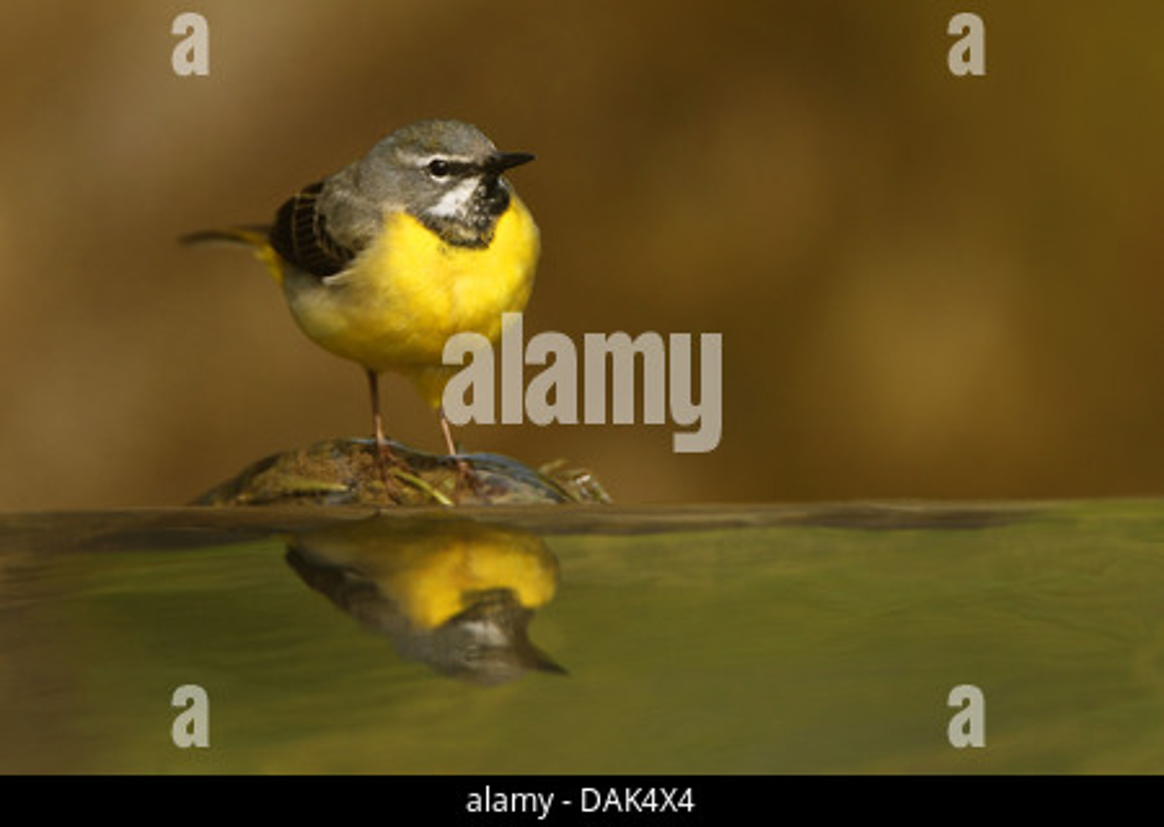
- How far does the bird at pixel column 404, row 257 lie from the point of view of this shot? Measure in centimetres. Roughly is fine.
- 67 cm
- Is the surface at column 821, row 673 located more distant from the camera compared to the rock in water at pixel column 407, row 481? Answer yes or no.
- no
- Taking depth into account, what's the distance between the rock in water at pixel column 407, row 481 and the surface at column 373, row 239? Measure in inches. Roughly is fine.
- 3 in
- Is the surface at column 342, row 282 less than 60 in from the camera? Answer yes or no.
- yes
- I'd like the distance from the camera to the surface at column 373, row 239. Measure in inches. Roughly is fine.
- 27 in
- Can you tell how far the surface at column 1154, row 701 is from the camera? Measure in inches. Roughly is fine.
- 18 in
